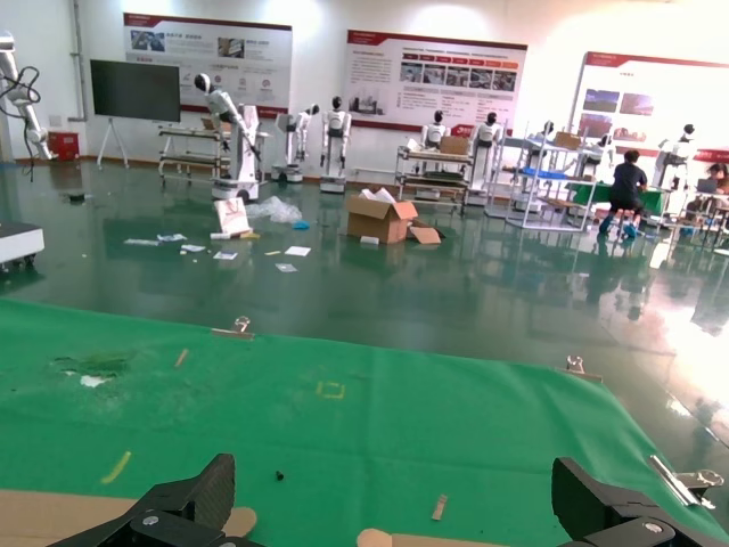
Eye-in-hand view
the spot at column 384, row 103 range from camera: 6.4 metres.
lens-to-spot at column 525, row 350 distance: 2.8 metres.
depth of the spot at column 492, row 109: 6.2 metres.
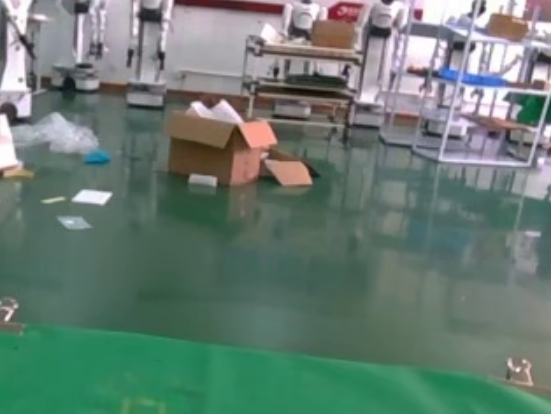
the spot at column 186, row 79 range from camera: 6.8 metres.
lens-to-spot at column 27, row 304 distance: 2.6 metres.
depth of the spot at column 128, row 104: 7.0 metres.
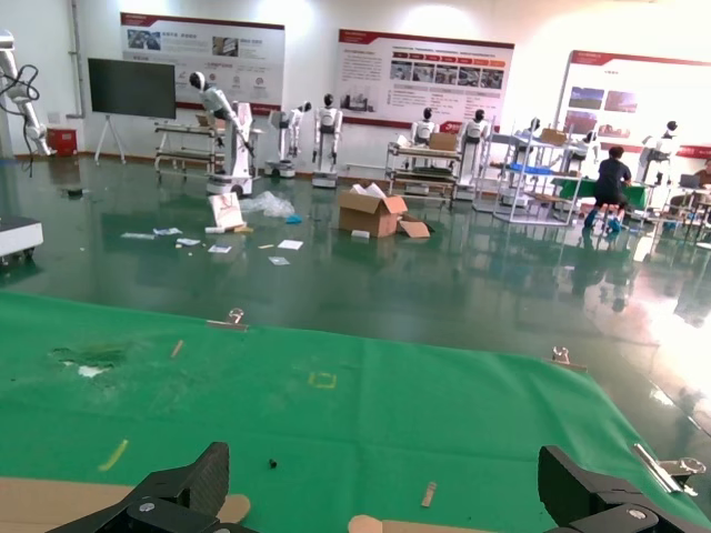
the spot at column 31, row 356 range from camera: 0.6 metres.
lens-to-spot at column 163, row 126 distance: 6.3 metres.
depth of the spot at column 648, row 26: 5.5 metres.
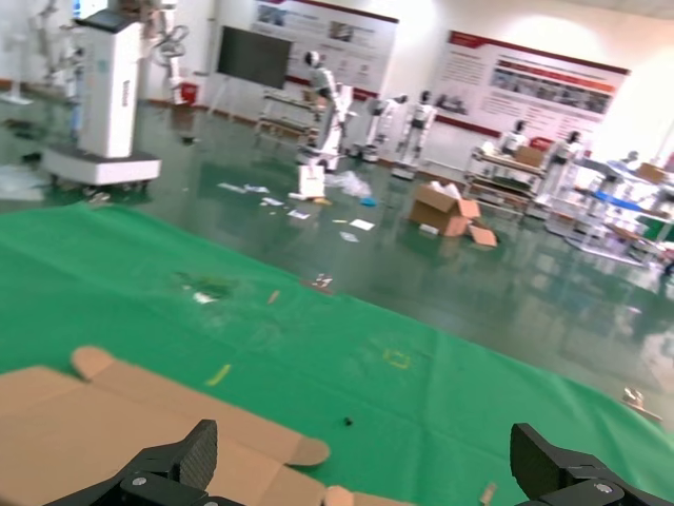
the spot at column 285, row 28 range from camera: 7.0 metres.
lens-to-spot at column 357, row 182 distance: 5.8 metres.
depth of the spot at column 251, row 169: 5.0 metres.
